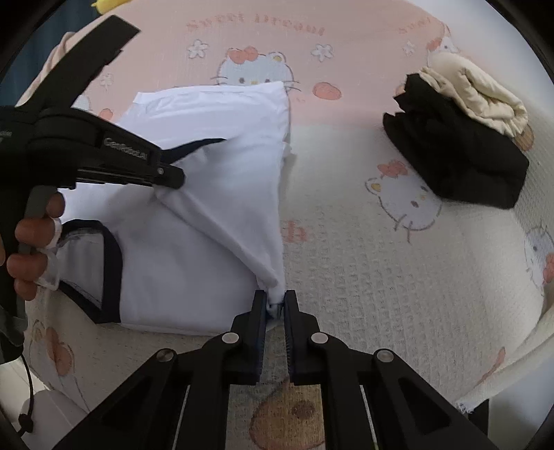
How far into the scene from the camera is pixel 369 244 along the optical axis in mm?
161

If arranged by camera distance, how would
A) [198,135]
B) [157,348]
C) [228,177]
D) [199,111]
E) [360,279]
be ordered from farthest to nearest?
[199,111]
[198,135]
[228,177]
[360,279]
[157,348]

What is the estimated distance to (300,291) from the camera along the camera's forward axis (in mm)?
137

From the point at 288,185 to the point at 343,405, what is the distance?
0.618ft

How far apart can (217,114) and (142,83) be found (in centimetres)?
29.9

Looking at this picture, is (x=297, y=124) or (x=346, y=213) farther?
(x=297, y=124)

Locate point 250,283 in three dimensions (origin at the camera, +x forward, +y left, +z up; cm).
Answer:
(12.8, 1.6, -2.9)

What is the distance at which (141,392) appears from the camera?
44 mm

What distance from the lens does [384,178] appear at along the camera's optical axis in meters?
0.221

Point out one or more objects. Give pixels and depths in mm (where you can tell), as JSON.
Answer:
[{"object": "folded black garment", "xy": [461, 163]}, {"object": "white t-shirt", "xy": [194, 242], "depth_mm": 143}]

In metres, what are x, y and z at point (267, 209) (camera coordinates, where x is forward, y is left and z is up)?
(0.159, 0.007, 0.020)

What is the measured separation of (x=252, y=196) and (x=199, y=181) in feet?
0.163

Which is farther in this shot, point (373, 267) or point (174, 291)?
point (373, 267)

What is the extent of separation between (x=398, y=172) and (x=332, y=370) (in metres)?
0.257

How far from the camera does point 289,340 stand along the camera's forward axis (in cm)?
7.9

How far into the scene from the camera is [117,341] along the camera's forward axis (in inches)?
4.14

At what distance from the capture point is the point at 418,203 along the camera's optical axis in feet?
0.644

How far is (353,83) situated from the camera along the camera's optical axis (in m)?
0.404
